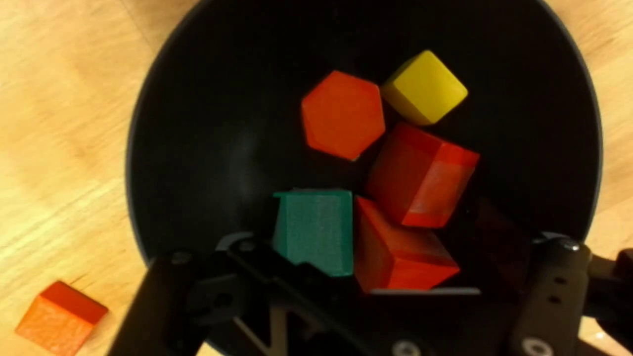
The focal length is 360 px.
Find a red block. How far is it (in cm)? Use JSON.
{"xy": [423, 169], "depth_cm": 15.4}
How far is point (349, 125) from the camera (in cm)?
15.7
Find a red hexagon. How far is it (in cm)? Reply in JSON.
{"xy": [341, 105], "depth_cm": 15.5}
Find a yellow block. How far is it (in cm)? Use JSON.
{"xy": [423, 90], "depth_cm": 16.0}
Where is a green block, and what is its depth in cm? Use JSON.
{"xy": [313, 230], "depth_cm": 16.5}
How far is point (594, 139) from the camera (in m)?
0.137
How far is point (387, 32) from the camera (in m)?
0.161
